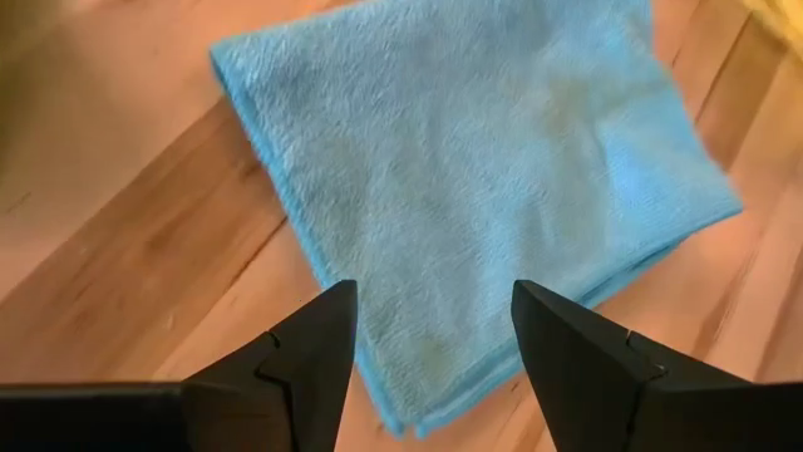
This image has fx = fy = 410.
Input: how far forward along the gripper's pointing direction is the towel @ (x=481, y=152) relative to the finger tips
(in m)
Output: 0.080 m in the pointing direction.
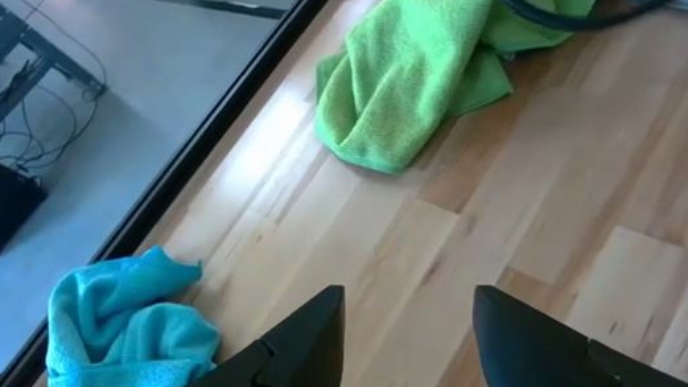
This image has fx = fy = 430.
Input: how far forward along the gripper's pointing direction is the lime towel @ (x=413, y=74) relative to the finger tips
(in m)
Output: 0.249 m in the pointing direction.
